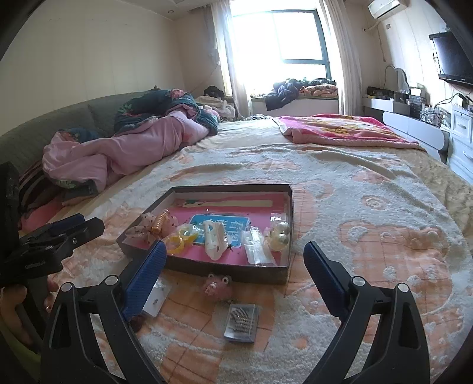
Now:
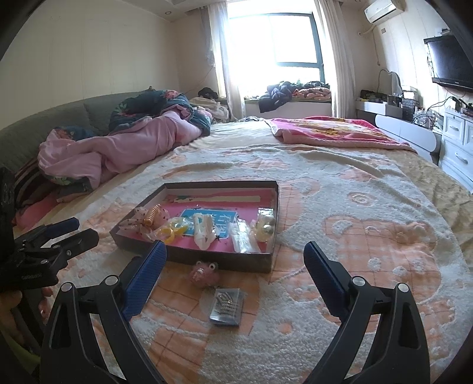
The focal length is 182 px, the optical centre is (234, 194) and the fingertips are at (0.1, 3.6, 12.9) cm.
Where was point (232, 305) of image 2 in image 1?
[247, 322]
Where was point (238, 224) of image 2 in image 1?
[251, 232]
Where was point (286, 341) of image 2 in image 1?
[301, 357]
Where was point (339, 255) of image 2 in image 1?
[355, 265]
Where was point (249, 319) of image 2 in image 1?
[264, 335]
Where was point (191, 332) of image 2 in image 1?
[204, 348]
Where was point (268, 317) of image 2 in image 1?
[284, 332]
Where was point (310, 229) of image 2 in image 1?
[325, 236]
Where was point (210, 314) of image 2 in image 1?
[225, 331]
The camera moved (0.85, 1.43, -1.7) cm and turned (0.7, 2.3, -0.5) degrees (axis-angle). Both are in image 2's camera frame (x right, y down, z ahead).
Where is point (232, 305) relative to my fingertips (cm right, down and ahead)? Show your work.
In image 1: (247, 322)
Lens distortion: too large to triangulate
Estimated depth: about 16.7 cm
Right of the camera: about -0.2 cm
Down from the camera: about 11.8 cm
From the fingertips = (right, down, depth) - fingertips = (-0.2, 11.8, 16.7) - (0.1, 3.6, 12.9) = (-0.3, 8.2, 3.8) cm
Between the fingers? no
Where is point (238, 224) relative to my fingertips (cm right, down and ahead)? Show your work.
In image 1: (251, 232)
Lens distortion: too large to triangulate
Estimated depth: about 30.3 cm
Right of the camera = (x - centre x) * depth / focal length = (238 - 234) * 30.3 / 182 = 0.7 cm
Down from the camera = (y - centre y) * depth / focal length = (224 - 194) * 30.3 / 182 = 5.0 cm
From the fingertips = (right, down, depth) - fingertips = (0.7, 5.0, 30.3) - (0.1, 3.6, 12.9) = (0.6, 1.4, 17.4) cm
Between the fingers? no
